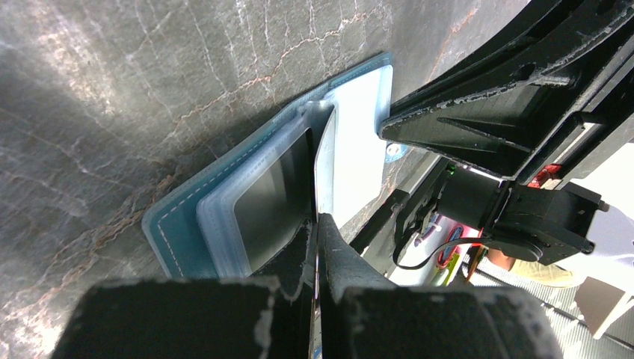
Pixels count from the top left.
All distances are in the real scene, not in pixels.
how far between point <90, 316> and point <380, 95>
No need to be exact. Roughly 177 millimeters.
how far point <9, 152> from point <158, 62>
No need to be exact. ~40 millimeters
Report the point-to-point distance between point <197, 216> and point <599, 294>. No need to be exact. Looks like 1187 millimeters.
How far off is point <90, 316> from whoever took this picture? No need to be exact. It's 31 millimeters away.
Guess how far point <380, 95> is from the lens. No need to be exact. Depth: 187 millimeters.
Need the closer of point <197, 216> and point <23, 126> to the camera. The nearer one is point <23, 126>.
